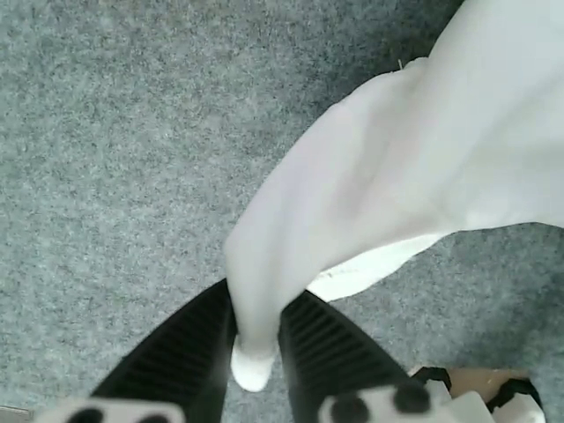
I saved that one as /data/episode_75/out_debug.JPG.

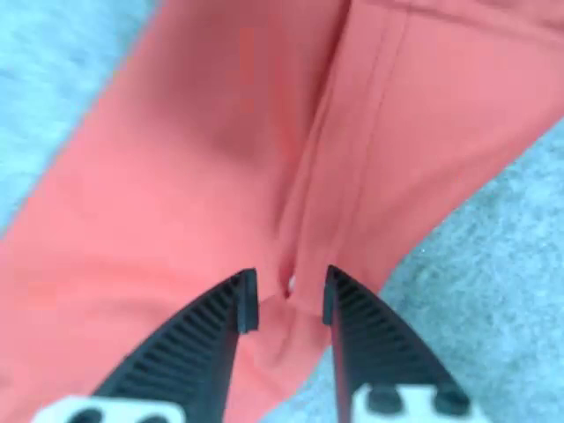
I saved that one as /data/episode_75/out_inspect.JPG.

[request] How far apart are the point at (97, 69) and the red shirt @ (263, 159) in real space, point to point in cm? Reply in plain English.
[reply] The distance of the point at (97, 69) from the red shirt @ (263, 159) is about 7.5 centimeters.
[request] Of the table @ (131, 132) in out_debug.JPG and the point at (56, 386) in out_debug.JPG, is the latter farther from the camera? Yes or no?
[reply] Yes.
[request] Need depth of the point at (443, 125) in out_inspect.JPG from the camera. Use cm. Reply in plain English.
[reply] The camera is separated from the point at (443, 125) in out_inspect.JPG by 15.8 centimeters.
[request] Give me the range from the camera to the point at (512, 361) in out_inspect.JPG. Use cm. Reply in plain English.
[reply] The camera depth at the point at (512, 361) in out_inspect.JPG is 18.7 centimeters.
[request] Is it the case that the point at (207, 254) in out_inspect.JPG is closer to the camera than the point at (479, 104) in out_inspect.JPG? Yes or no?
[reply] No.
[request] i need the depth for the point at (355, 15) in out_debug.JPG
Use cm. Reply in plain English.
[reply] The camera sees the point at (355, 15) in out_debug.JPG at a depth of 18.3 centimeters.
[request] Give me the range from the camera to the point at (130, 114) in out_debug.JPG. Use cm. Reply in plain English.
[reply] The camera is separated from the point at (130, 114) in out_debug.JPG by 20.2 centimeters.
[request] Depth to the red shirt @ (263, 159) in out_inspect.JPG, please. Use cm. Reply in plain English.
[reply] The red shirt @ (263, 159) in out_inspect.JPG is at a depth of 16.6 centimeters.
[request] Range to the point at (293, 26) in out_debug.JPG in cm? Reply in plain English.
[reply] The distance between the camera and the point at (293, 26) in out_debug.JPG comes out to 18.6 centimeters.
